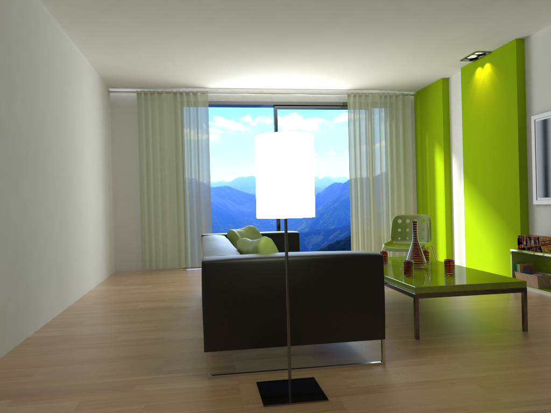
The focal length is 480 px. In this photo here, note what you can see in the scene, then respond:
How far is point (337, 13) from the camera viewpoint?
171 inches

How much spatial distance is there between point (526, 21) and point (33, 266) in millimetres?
4951

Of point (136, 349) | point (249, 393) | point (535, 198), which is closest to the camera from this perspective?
point (249, 393)

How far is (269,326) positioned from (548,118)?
3890 millimetres

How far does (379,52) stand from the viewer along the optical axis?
5499 mm

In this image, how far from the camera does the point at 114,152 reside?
22.7 ft

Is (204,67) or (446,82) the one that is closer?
(204,67)

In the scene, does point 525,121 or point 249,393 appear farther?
point 525,121

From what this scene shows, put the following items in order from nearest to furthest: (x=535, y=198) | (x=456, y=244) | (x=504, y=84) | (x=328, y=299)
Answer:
(x=328, y=299) → (x=535, y=198) → (x=504, y=84) → (x=456, y=244)

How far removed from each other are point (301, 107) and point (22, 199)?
15.6 ft

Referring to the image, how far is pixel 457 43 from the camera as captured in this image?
5.27 metres

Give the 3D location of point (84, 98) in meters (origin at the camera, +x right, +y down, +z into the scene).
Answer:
(-2.13, -1.20, 5.31)

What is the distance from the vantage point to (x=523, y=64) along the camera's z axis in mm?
5159

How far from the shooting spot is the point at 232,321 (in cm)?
252

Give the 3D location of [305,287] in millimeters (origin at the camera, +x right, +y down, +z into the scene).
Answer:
(161, 440, 2577)

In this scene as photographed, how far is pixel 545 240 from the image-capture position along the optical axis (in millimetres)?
4666

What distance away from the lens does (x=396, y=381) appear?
2415mm

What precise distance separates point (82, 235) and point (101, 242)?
98 cm

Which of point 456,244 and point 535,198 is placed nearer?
point 535,198

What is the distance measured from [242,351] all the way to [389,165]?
508cm

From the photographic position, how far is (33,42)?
3.71 metres

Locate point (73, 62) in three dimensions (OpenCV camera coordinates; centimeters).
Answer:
(-208, -148, 492)

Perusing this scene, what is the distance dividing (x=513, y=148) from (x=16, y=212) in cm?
485
